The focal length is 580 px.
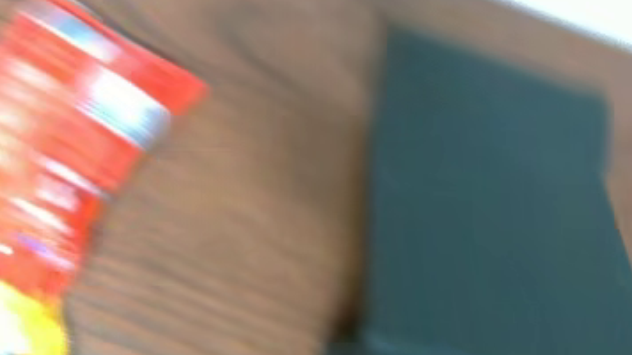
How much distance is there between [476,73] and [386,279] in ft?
0.69

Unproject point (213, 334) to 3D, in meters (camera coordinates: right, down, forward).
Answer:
(-0.065, 0.100, 0.358)

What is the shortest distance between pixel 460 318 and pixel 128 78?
0.796 ft

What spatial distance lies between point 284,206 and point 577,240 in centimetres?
20.7

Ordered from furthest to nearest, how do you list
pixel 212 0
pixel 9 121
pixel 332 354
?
1. pixel 212 0
2. pixel 332 354
3. pixel 9 121

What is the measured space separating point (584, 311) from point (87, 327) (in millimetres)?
309

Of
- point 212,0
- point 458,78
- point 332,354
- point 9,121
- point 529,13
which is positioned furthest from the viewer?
point 529,13

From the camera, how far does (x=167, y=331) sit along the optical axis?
1.150 feet

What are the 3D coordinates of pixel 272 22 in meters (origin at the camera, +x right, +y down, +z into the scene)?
(-0.032, -0.112, 0.422)

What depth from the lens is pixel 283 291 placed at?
1.238ft

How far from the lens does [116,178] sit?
359 millimetres

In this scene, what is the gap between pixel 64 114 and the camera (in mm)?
333

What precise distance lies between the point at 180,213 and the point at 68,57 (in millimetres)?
117

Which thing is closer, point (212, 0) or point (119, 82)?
point (119, 82)

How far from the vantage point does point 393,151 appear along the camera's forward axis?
40.1 centimetres

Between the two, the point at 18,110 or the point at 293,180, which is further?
the point at 293,180

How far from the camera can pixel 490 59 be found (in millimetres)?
467

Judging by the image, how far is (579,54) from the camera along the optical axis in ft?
1.63

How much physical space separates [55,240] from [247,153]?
5.34 inches

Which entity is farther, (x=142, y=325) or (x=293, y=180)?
(x=293, y=180)

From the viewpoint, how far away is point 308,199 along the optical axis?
0.40 meters

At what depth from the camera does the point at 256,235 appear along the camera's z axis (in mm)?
381

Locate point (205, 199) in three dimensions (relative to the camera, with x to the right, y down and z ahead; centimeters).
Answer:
(-7.4, 1.5, 37.7)
